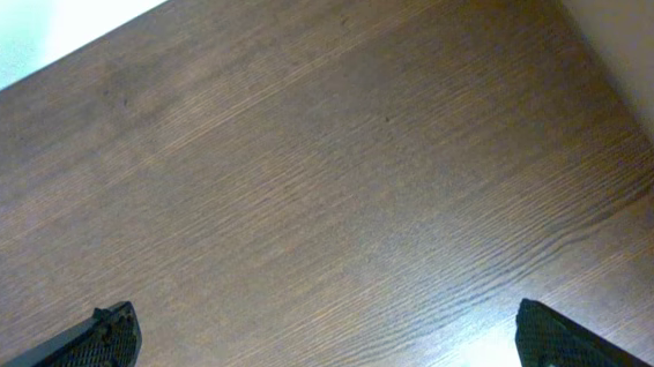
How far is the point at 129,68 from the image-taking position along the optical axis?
382mm

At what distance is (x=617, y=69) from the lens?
36.6 centimetres

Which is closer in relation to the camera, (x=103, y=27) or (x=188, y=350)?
(x=188, y=350)

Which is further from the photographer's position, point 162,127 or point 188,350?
point 162,127

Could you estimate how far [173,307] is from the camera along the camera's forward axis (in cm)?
34.8

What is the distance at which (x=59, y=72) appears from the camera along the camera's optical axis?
382mm

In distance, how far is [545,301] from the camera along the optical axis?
34.3 centimetres

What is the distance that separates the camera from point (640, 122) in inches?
14.31

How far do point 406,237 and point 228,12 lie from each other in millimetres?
292

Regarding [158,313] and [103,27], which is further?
[103,27]

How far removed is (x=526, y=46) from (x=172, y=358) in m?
0.457

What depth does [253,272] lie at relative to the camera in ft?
1.152

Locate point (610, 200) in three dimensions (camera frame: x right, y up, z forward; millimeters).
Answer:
(267, -16, 355)

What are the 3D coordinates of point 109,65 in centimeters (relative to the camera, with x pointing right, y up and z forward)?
(-22.7, 12.3, 38.2)

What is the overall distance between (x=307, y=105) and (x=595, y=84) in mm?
284

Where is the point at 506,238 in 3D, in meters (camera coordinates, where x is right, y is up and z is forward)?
(0.167, -0.051, 0.352)

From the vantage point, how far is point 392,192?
360 millimetres

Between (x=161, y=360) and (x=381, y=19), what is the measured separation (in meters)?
0.396

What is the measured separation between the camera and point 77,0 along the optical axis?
1.095ft

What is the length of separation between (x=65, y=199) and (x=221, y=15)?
0.244m

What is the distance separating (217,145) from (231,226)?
8.1 cm
